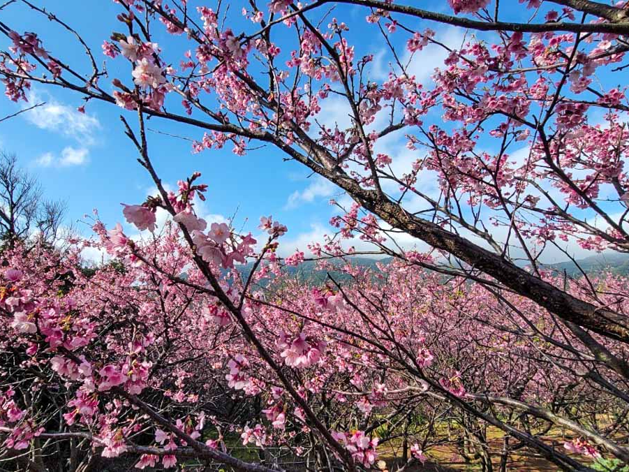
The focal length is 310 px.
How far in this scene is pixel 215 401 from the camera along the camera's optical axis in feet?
26.2

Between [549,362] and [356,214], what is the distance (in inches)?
106

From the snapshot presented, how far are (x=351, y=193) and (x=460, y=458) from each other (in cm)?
840

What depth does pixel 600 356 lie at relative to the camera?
2565 mm

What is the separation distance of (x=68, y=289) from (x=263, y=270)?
301 inches

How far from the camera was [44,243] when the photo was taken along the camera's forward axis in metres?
12.8

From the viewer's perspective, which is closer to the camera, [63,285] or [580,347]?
[580,347]

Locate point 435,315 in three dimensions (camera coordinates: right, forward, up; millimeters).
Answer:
(2425, 6679, -1622)

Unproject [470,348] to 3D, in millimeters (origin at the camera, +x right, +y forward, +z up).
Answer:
(3275, 7009, -2385)

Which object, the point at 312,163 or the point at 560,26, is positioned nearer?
the point at 560,26

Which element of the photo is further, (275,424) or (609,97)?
(609,97)

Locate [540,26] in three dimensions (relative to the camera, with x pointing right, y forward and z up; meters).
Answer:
(0.88, 1.32, 0.82)

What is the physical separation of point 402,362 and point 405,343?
4705 mm

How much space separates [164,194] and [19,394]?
28.9ft

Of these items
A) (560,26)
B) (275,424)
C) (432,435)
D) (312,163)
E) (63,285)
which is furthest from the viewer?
(63,285)

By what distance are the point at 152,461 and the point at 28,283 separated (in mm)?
6548

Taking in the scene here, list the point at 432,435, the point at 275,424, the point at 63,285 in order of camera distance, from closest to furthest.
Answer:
the point at 275,424, the point at 432,435, the point at 63,285

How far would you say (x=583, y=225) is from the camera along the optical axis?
328 cm

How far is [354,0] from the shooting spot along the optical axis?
1.34 metres

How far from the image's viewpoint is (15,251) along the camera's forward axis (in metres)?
9.06

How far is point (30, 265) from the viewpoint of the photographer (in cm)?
855

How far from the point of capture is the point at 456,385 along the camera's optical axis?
11.4 feet

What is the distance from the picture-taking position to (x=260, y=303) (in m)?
1.61
